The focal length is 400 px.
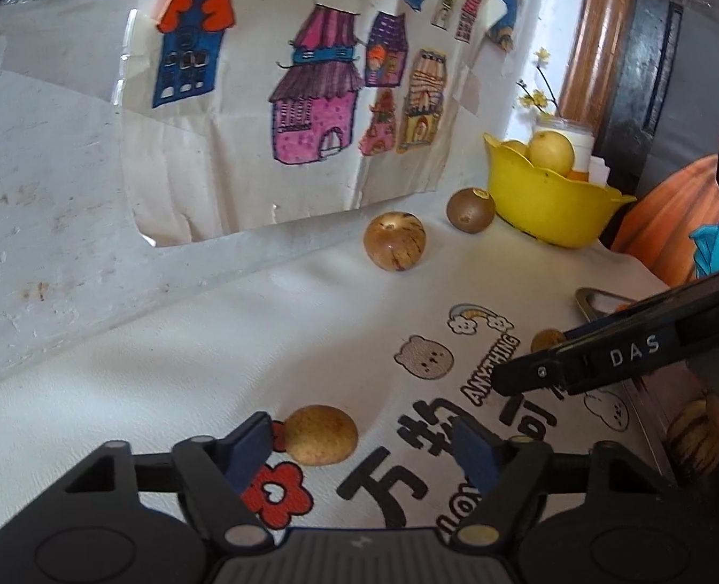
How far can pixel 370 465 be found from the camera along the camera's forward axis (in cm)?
15.7

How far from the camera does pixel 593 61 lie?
452 millimetres

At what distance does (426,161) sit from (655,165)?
58.9 centimetres

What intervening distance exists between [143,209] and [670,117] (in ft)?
2.90

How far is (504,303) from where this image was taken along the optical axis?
12.20 inches

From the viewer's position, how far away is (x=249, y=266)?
0.26 meters

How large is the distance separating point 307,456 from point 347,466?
0.077 ft

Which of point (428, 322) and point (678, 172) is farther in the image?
point (678, 172)

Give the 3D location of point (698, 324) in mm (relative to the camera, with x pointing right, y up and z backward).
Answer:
(120, -8, -102)

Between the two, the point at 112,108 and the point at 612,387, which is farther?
the point at 612,387

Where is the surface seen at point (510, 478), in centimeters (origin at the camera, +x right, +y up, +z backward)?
(3.3, -3.9, -7.4)

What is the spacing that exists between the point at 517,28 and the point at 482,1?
0.504 feet

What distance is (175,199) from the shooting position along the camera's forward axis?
0.18m

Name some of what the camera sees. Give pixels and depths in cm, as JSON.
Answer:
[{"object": "white printed cloth", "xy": [198, 360], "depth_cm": 18.7}, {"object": "round brown-streaked fruit", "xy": [394, 240], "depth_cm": 29.4}, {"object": "shallow metal tray", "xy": [594, 296], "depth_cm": 34.2}, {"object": "dark brown stickered fruit", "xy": [471, 210], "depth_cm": 41.5}, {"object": "striped brown fruit", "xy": [693, 443], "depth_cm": 16.2}, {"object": "small tan oval fruit", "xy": [321, 434], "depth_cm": 14.1}]

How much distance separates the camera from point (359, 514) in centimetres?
13.6

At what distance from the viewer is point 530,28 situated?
0.47m

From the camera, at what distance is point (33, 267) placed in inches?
5.58
